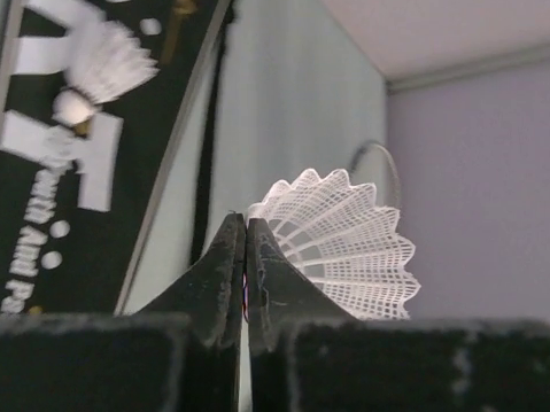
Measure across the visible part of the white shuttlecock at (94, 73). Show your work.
Actual size ≈ 5.6 cm
Endpoints: (75, 43), (111, 100)
Apparent size = √((111 - 75)² + (100 - 43)²) = 67 px
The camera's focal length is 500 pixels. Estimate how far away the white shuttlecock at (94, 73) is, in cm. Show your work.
Depth = focal length · actual size / apparent size = 500 · 5.6 / 67 = 41.8 cm
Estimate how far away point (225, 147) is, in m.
0.575
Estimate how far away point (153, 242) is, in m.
0.466
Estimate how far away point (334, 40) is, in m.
0.856
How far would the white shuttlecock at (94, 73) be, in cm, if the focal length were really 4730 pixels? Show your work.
Depth = focal length · actual size / apparent size = 4730 · 5.6 / 67 = 395.3 cm
